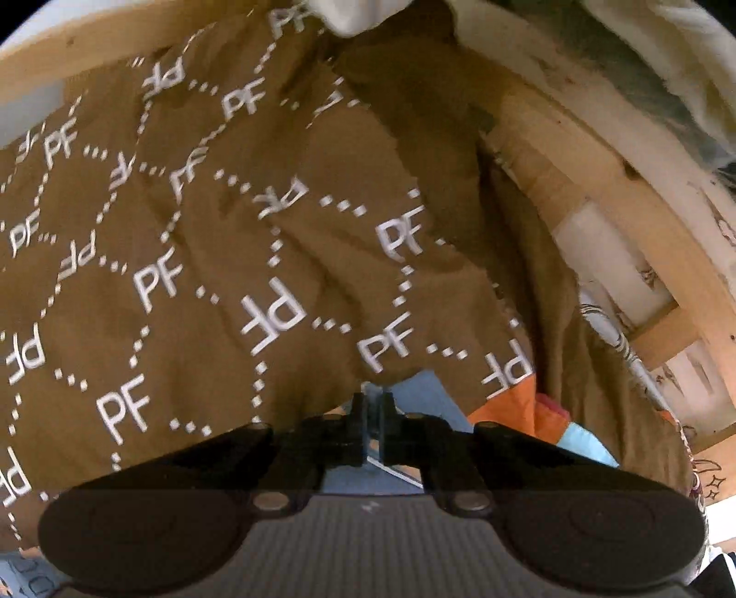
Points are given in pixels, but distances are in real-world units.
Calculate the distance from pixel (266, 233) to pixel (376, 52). 6.7 in
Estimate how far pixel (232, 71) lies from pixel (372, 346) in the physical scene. 8.4 in
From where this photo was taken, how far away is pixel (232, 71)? 7.1 in
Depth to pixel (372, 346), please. 7.0 in
